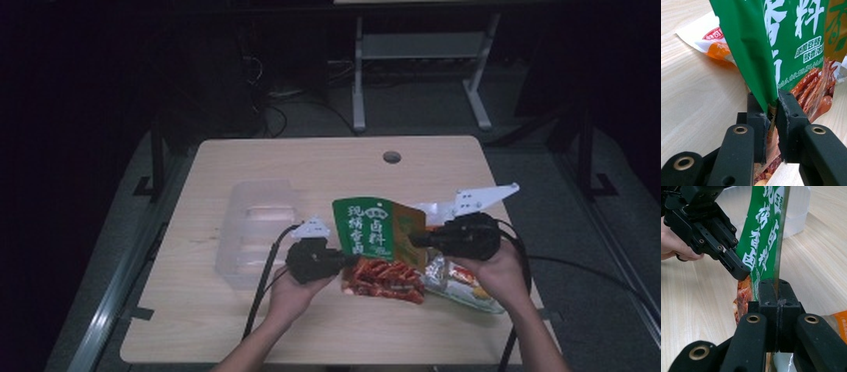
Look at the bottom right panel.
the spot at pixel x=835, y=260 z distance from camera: 32.4 cm
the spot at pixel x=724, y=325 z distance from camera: 26.9 cm
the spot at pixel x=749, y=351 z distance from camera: 5.3 cm
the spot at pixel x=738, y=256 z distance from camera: 21.2 cm
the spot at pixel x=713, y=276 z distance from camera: 34.3 cm
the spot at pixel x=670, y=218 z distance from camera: 20.5 cm
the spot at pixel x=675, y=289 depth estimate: 33.5 cm
